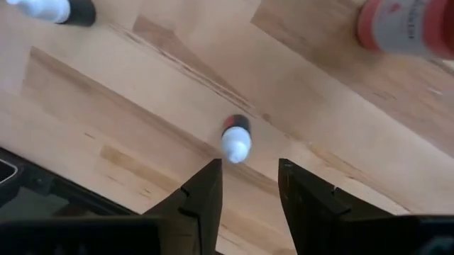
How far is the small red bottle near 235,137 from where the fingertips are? Looks like 3.0 cm.
